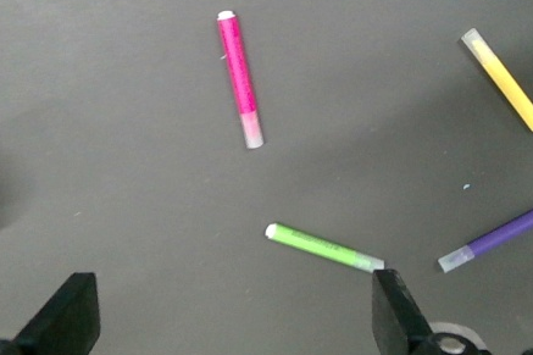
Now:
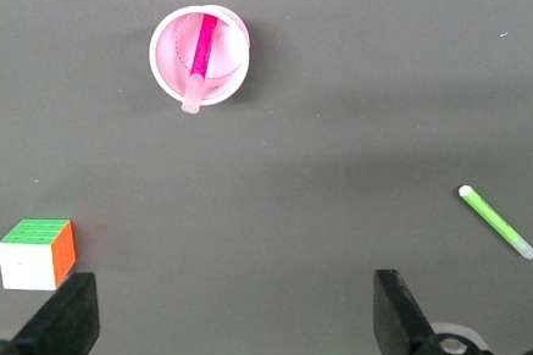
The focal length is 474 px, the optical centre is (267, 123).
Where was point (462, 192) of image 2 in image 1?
[270, 232]
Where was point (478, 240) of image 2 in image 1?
[319, 273]
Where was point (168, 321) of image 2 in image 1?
out of view
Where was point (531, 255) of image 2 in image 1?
[381, 269]
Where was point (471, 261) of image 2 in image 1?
[323, 298]
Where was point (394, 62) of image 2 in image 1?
[127, 129]
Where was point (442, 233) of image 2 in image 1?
[275, 281]
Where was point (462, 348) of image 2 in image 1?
on the gripper
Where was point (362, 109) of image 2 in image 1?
[120, 188]
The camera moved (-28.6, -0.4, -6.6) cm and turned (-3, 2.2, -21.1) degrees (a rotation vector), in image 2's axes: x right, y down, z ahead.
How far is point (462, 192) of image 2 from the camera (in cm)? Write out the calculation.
Match in image 1: (270, 232)
Lens distortion: small
Without the rotation = (270, 232) rotated by (3, -2.2, 21.1) degrees = (218, 197)
Disparity in x = 218 - 462 = -244 px
Pixels from centre = 218 - 267 = -49 px
Depth = (focal length · move right - pixels from centre · move ahead) / disparity = (474 · (-28.6) - (-49) · (-6.6)) / (-244) = (-13556.4 - 323.4) / (-244) = -13879.8 / (-244) = 56.9 cm
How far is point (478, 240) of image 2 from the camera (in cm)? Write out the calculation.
Match in image 1: (319, 273)
Lens distortion: small
Without the rotation = (319, 273) rotated by (3, -2.2, 21.1) degrees = (248, 252)
Disparity in x = 248 - 478 = -230 px
Pixels from centre = 248 - 267 = -19 px
Depth = (focal length · move right - pixels from centre · move ahead) / disparity = (474 · (-28.6) - (-19) · (-6.6)) / (-230) = (-13556.4 - 125.4) / (-230) = -13681.8 / (-230) = 59.5 cm
